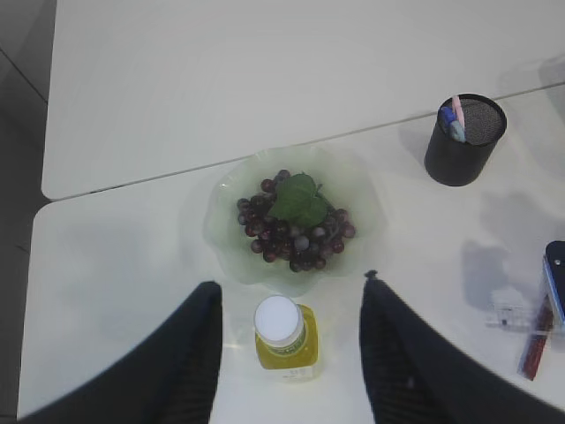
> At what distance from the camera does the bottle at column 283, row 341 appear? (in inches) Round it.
14 in
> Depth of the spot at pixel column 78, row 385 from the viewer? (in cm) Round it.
55 cm
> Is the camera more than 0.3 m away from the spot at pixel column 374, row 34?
yes
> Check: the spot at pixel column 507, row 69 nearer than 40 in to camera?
yes
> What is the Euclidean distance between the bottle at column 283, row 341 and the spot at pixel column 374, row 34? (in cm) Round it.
63 cm
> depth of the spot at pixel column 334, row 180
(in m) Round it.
0.61 m
